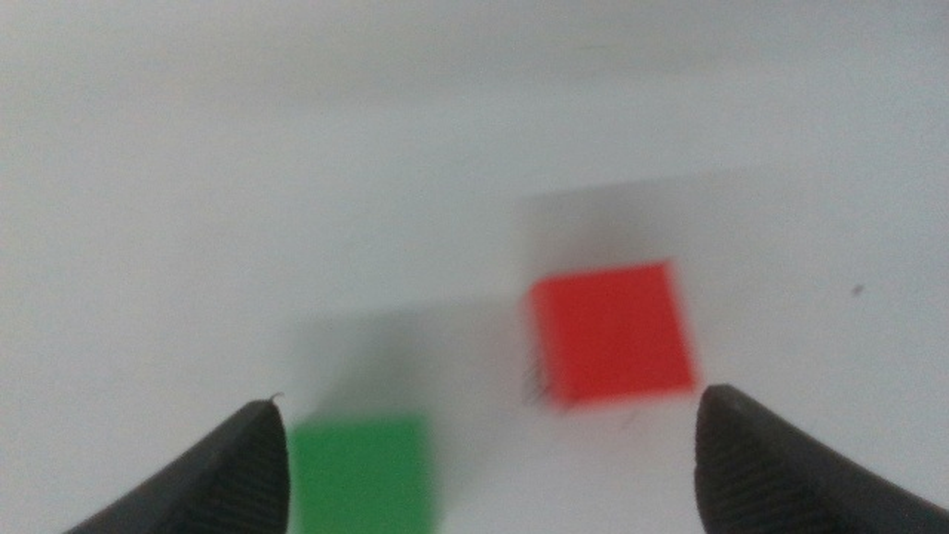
With a forward move of 90 mm, do the fingertips end up beyond where they'd be level with the red cube at x=611, y=328? Answer: No
Should the green cube at x=361, y=475 go down or up in the frame in order to reach the red cube at x=611, y=328? Answer: up
Taking the green cube at x=361, y=475 as the fixed target, in which direction, right or left, must the red cube at x=611, y=328 travel within the frame? Answer: left
